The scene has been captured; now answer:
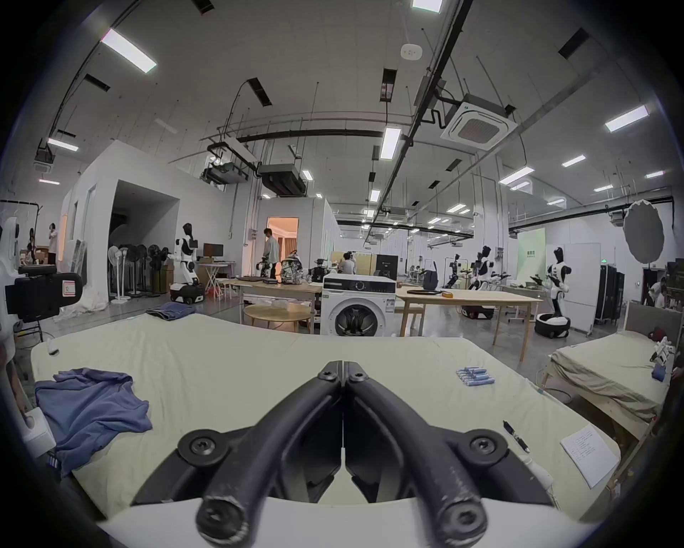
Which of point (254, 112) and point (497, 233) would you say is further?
point (497, 233)

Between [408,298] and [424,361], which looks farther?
[408,298]

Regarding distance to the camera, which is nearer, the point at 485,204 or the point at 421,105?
the point at 421,105

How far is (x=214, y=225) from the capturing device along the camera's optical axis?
5.38m

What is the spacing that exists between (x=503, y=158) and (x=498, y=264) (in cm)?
395.2

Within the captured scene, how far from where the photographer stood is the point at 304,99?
13.295 ft

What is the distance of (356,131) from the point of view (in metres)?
3.58

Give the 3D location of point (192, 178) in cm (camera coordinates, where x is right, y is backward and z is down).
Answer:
(-412.1, -419.7, -262.8)

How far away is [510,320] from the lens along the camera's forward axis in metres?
3.33

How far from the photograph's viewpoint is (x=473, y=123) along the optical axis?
2.13m

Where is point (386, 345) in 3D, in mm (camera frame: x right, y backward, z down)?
(234, -1003, 370)

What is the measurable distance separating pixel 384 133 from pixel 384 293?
3269 mm

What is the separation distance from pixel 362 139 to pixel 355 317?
21.640 ft

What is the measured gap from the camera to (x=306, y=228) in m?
6.66

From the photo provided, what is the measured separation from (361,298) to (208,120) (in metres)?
7.35

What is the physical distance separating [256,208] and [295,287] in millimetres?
5850

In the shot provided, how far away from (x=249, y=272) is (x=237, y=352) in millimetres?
6222

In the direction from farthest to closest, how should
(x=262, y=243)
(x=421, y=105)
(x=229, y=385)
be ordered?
(x=262, y=243) > (x=421, y=105) > (x=229, y=385)

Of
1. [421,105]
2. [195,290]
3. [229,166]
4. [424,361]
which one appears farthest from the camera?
[229,166]

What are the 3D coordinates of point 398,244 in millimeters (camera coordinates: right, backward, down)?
(2398, -8269, -1235)

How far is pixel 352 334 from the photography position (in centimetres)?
166.9

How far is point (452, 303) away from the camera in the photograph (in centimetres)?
156.0

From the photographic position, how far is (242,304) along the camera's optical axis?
1974mm
